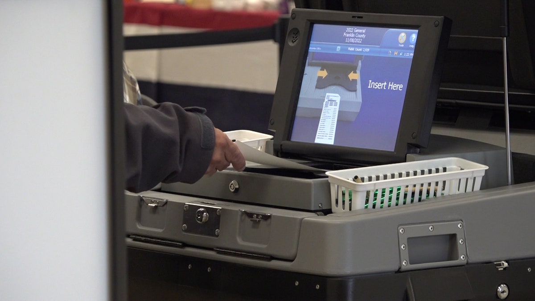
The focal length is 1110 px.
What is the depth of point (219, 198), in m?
1.70
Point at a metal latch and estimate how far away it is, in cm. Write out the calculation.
Location: (201, 220)
Edge pixels: (182, 216), (219, 223)
Size in pixels = √((219 - 182)² + (223 - 216)²) = 38 px
Physical size ≈ 5.5 cm
Distance = focal length × physical size / size in pixels = 1110 × 5.5 / 38 = 160.7 cm
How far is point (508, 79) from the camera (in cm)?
193.9
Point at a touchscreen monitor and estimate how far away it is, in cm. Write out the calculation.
Location: (358, 85)
Edge pixels: (269, 127), (446, 40)
Size in pixels = √((446 - 269)² + (127 - 40)²) = 197 px
Physical size ≈ 31.1 cm
Distance = focal length × physical size / size in pixels = 1110 × 31.1 / 197 = 175.2 cm
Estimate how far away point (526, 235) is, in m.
1.64
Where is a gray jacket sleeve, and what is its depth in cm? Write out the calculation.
Location: (166, 144)
Edge pixels: (125, 162), (213, 127)
Size in pixels = √((213 - 125)² + (162 - 127)²) = 95 px
Physical size ≈ 13.5 cm
Distance = focal length × physical size / size in pixels = 1110 × 13.5 / 95 = 157.7 cm
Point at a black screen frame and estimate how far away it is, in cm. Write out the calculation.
Location: (413, 92)
Edge pixels: (272, 109), (442, 61)
Size in pixels = √((442 - 272)² + (109 - 61)²) = 177 px
Physical size ≈ 27.7 cm
Distance = focal length × physical size / size in pixels = 1110 × 27.7 / 177 = 173.7 cm
